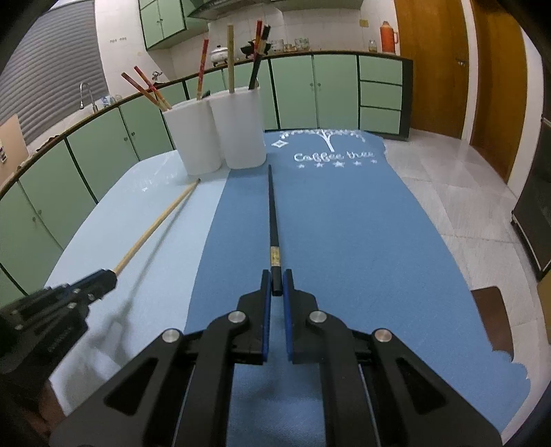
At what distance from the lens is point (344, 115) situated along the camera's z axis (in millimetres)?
1573

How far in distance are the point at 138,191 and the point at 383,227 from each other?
39.9cm

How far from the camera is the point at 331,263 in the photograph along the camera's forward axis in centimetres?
17.4

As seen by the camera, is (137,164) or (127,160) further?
(127,160)

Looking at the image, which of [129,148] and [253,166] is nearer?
[253,166]

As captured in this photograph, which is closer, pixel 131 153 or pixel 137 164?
pixel 137 164

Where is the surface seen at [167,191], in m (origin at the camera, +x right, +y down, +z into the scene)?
(-0.177, -0.055, 0.310)

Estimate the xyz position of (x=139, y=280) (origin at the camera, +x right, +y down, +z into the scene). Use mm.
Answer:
(-144, 58, 183)

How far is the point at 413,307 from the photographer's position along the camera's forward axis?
129 millimetres

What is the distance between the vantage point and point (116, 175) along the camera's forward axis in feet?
3.954

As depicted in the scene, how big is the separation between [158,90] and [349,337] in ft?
7.047

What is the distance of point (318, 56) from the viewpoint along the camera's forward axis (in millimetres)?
1267

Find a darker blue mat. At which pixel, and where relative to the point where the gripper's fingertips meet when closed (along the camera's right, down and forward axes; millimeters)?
[344, 224], offset (68, -38, 78)

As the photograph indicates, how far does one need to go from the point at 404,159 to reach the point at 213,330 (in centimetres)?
167.6

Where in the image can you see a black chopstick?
(273, 220)

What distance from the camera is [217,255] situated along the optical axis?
0.649 feet

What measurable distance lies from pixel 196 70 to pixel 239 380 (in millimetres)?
2958

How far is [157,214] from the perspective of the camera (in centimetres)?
26.7

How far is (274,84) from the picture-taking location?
5.051ft

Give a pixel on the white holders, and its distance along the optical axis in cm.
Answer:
(238, 127), 27.6 cm
